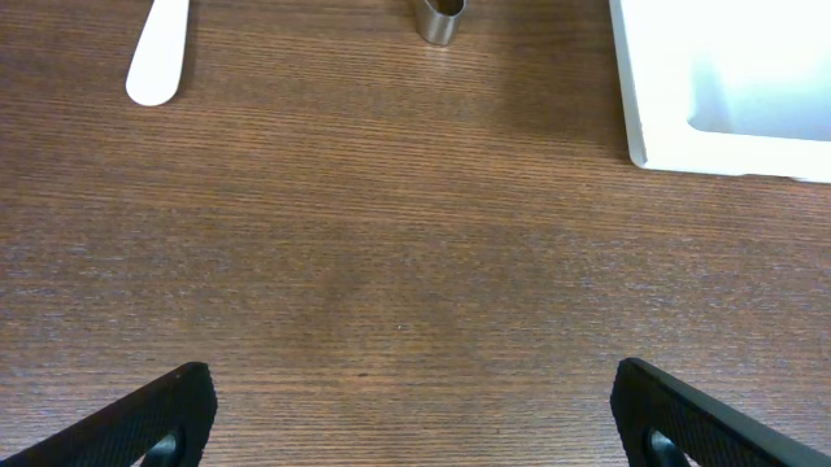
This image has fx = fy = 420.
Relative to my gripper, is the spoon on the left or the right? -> Hmm, left.
